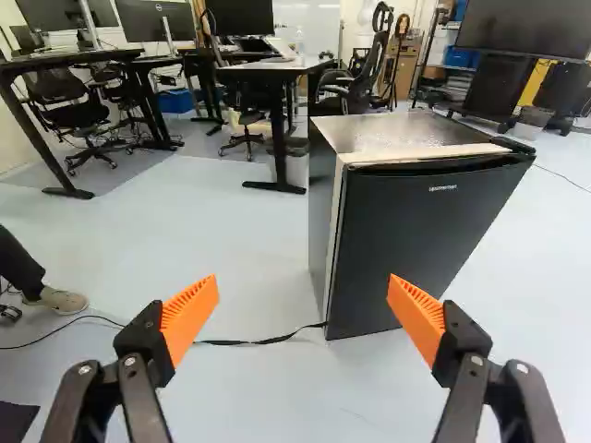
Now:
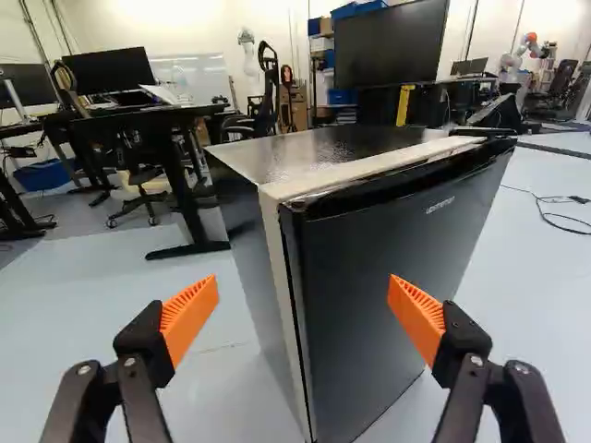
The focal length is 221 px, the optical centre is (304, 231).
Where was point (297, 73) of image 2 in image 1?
[417, 21]
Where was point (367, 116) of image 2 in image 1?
[482, 87]
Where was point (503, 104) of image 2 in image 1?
out of view
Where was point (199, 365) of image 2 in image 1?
[267, 263]
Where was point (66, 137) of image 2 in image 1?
[196, 71]
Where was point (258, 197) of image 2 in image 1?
[335, 161]
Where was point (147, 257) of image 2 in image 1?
[243, 185]
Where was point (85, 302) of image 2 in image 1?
[202, 204]
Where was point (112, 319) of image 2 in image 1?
[218, 219]
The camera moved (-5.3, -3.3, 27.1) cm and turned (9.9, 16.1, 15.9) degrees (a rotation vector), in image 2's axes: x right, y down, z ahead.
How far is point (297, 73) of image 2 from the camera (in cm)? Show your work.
In image 1: (417, 21)
Lens distortion: too large to triangulate
Depth: about 476.2 cm
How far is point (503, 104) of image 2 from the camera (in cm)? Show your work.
In image 1: out of view, so can't triangulate
Depth: about 382.7 cm
